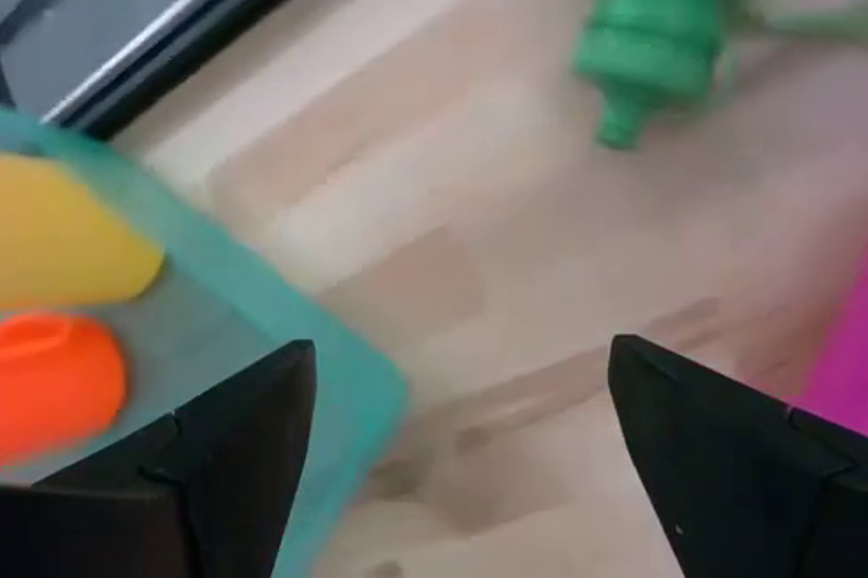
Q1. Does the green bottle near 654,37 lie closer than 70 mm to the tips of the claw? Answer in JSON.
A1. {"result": false}

